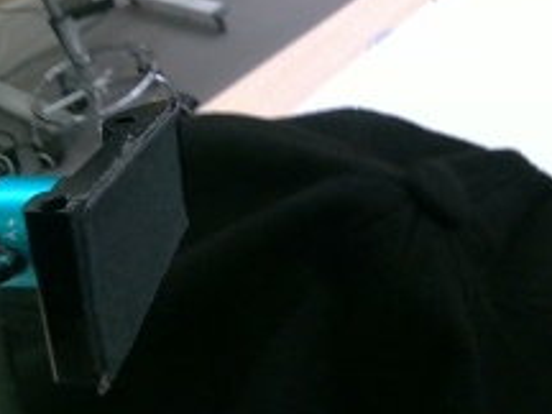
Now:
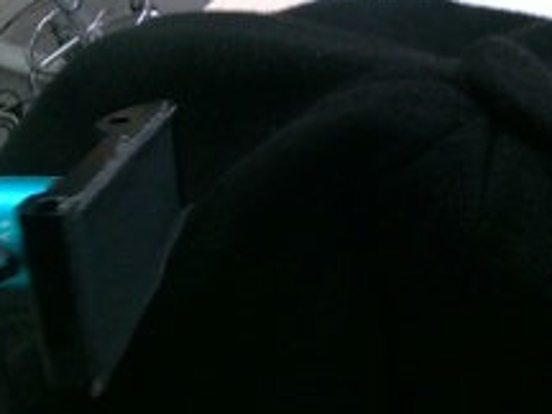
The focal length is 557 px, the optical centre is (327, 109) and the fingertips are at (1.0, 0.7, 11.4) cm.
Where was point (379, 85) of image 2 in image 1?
[354, 179]
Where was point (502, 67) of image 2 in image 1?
[426, 178]
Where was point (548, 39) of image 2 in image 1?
[476, 163]
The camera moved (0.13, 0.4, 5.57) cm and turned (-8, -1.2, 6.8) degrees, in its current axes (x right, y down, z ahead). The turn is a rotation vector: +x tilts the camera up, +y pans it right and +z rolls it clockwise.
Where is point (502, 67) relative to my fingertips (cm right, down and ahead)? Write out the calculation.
Match in image 1: (426, 178)
Lens distortion: small
With the camera's turn undone = (426, 178) rotated by (8, 1.2, -6.8) degrees = (440, 87)
Parallax in x = 440 − 502 = -62 px
Pixels from centre = 440 − 327 = 113 px
Depth = (focal length × move right − pixels from centre × move ahead) ÷ parallax = (557 × 0.13 − 113 × 5.57) ÷ (-62) = (72.41 − 629.41) ÷ (-62) = -557 ÷ (-62) = 9.0 cm
Right of the camera = (x − centre x) × depth ÷ focal length = (502 − 327) × 9.0 ÷ 557 = 2.8 cm
Down from the camera = (y − centre y) × depth ÷ focal length = (67 − 109) × 9.0 ÷ 557 = -0.7 cm
From the fingertips = (right, down, depth) − fingertips = (2.8, -0.7, 9.0) − (1.0, 0.7, 11.4) = (1.8, -1.4, -2.4) cm
Between the fingers? no
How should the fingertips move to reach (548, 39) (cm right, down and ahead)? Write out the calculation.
Match in image 1: (476, 163)
Lens distortion: small
With the camera's turn undone = (476, 163) rotated by (8, 1.2, -6.8) degrees = (489, 67)
Parallax in x = 489 − 548 = -59 px
Pixels from centre = 489 − 327 = 162 px
Depth = (focal length × move right − pixels from centre × move ahead) ÷ parallax = (557 × 0.13 − 162 × 5.57) ÷ (-59) = (72.41 − 902.34) ÷ (-59) = -829.93 ÷ (-59) = 14.1 cm
Right of the camera = (x − centre x) × depth ÷ focal length = (548 − 327) × 14.1 ÷ 557 = 5.6 cm
Down from the camera = (y − centre y) × depth ÷ focal length = (39 − 109) × 14.1 ÷ 557 = -1.8 cm
From the fingertips = (right, down, depth) − fingertips = (5.6, -1.8, 14.1) − (1.0, 0.7, 11.4) = (4.6, -2.5, 2.7) cm
Between the fingers? no
